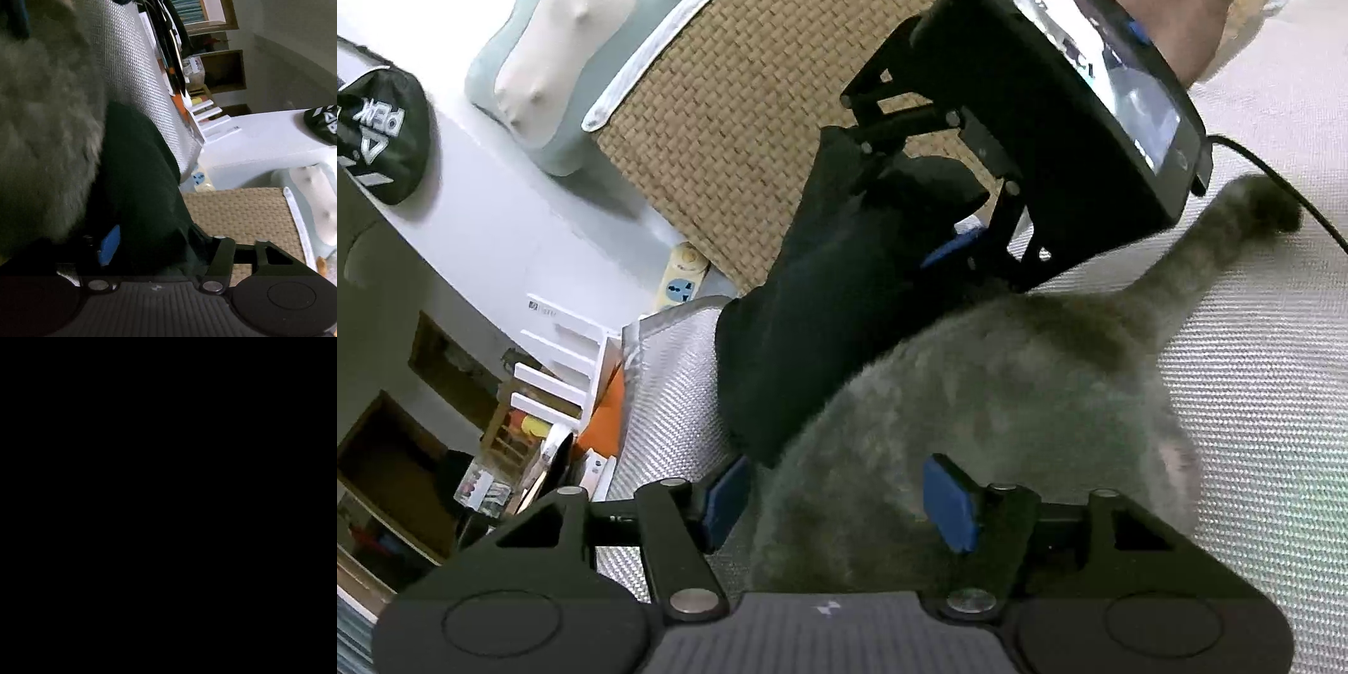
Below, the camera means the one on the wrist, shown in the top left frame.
Operator: Is the spot at (x=224, y=123) more distant from the camera than 90 cm?
(A) No
(B) Yes
Robot: A
Operator: Need to know the nearer one: the spot at (x=267, y=32) or the spot at (x=220, y=284).
(A) the spot at (x=220, y=284)
(B) the spot at (x=267, y=32)
Robot: A
Operator: Camera distance of the spot at (x=258, y=61)?
(A) 242.9 cm
(B) 82.6 cm
(C) 141.6 cm
Robot: A
